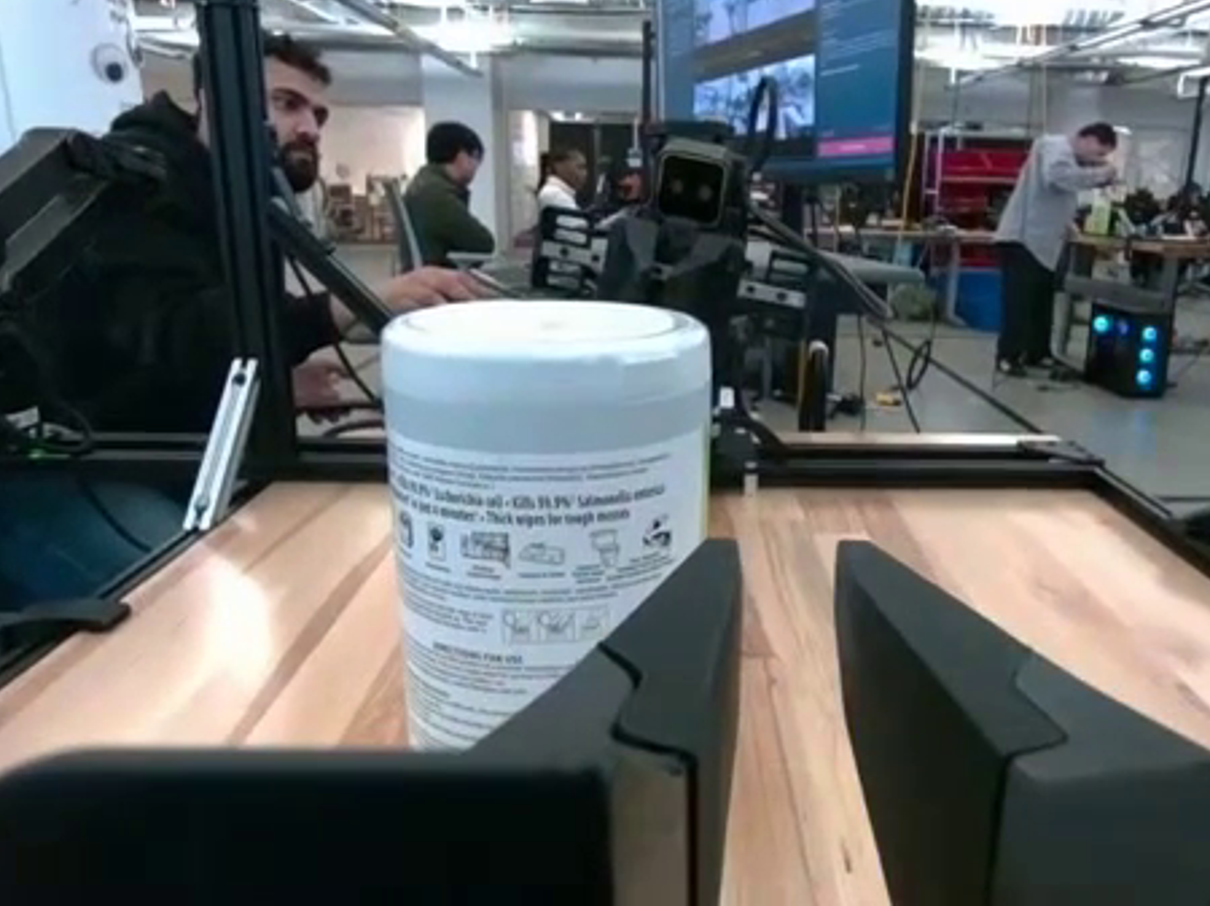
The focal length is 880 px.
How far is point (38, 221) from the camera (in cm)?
74.4
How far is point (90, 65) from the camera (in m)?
3.344
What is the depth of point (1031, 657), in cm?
7.3
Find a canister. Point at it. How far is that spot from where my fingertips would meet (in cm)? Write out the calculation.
Where the fingertips would meet: pixel (788, 574), depth ≈ 10.9 cm
Canister: pixel (549, 514), depth ≈ 23.5 cm
Forward = object depth - fingertip depth = 23.5 - 10.9 = 12.6 cm
Right of the fingertips ≈ -5.2 cm
Down from the fingertips ≈ 0.6 cm
Straight-line distance = √(forward² + right² + down²) = √(12.6² + (-5.2)² + 0.6²) = 13.6 cm
